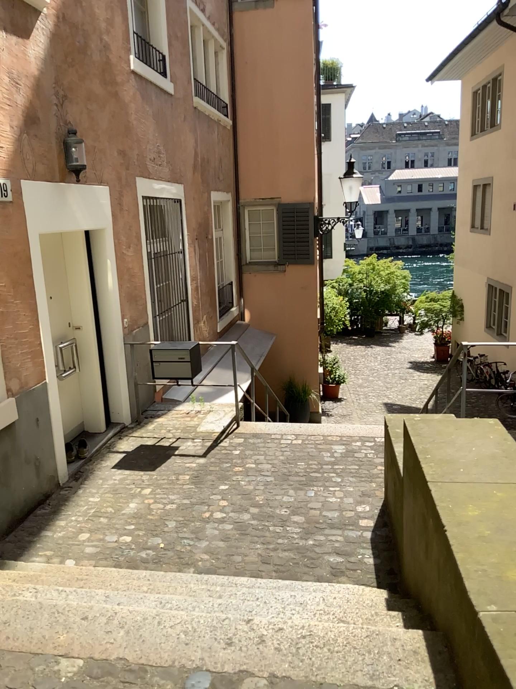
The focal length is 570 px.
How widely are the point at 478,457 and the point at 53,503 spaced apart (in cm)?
322

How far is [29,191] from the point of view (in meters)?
4.49

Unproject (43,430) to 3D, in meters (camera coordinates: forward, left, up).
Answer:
(4.37, 1.65, -0.67)

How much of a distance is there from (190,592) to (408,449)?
1.24m

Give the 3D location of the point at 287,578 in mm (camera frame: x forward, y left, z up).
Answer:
(3326, -166, -1373)

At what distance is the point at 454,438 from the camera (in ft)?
9.24

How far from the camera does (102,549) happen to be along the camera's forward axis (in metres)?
3.74

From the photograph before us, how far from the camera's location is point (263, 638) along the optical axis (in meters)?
2.07

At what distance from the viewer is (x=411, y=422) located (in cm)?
305

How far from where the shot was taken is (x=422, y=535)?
2.44 m

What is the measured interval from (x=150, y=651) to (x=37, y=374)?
2.74 meters

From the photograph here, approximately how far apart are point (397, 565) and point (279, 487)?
4.35 ft

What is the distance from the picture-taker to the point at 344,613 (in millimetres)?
2303

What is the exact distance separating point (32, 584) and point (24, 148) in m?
3.05

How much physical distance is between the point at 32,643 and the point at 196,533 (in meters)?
1.88

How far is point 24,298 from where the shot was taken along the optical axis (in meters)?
4.15

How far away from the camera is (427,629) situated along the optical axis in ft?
7.28

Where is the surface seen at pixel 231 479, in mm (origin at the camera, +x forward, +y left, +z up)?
(4746, 232, -1133)
